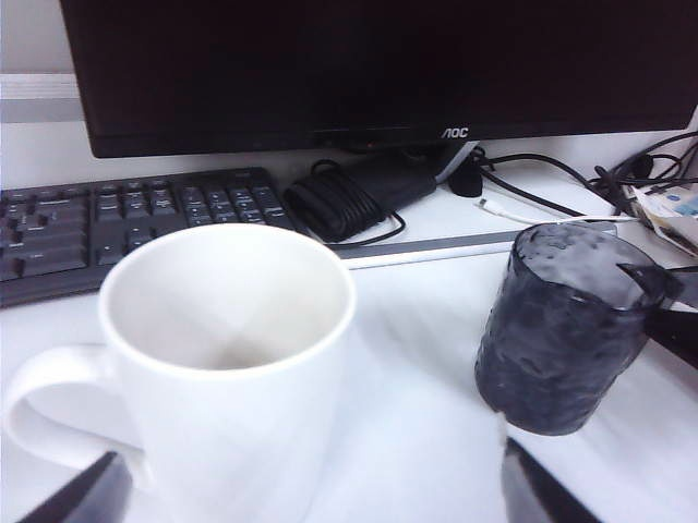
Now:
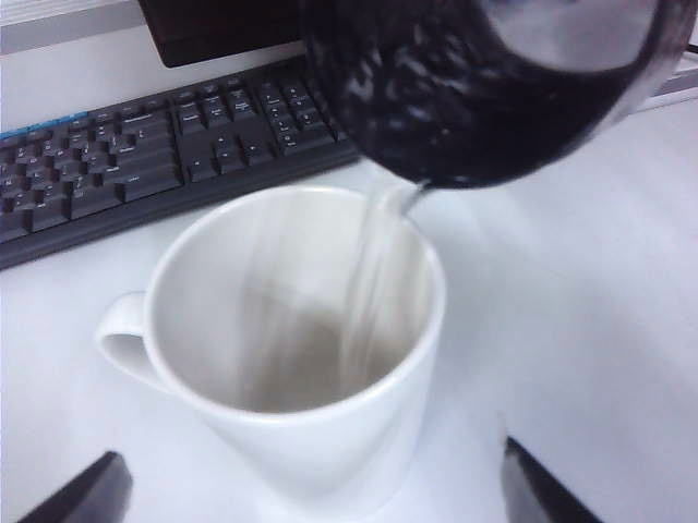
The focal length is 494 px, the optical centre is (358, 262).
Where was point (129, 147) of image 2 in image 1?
[38, 227]
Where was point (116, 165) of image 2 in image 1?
[20, 241]
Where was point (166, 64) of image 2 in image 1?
[96, 156]
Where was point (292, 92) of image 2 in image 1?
[215, 197]
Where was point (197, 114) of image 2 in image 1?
[117, 205]
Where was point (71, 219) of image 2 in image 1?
out of view
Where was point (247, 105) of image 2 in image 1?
[168, 203]
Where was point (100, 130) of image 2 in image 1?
[12, 208]
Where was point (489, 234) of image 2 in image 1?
[382, 340]
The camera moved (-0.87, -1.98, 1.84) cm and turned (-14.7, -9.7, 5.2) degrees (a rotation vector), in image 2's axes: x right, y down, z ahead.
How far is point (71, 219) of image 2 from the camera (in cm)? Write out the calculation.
In image 1: out of view, so can't triangulate
Depth ≈ 31.3 cm
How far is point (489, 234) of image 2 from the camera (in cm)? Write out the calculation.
In image 1: (382, 340)
Lens distortion: small
With the camera's turn undone = (382, 340) rotated by (14.7, 9.7, -5.2) degrees = (469, 206)
Shift in y = 206 - 234 = -28 px
Pixels from centre = 206 - 262 = -56 px
Depth = (focal length · move down - pixels from centre · move ahead) / shift = (494 · (-1.98) - (-56) · 1.84) / (-28) = (-978.12 - (-103.04)) / (-28) = -875.08 / (-28) = 31.3 cm
